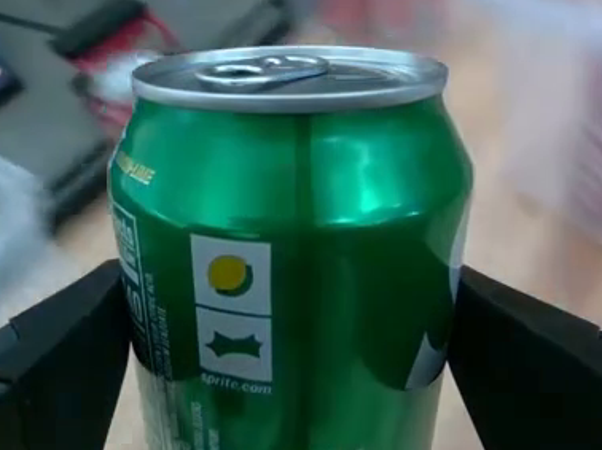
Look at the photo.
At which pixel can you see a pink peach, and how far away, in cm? not in view
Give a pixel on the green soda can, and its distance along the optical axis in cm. (290, 245), 6.9 cm
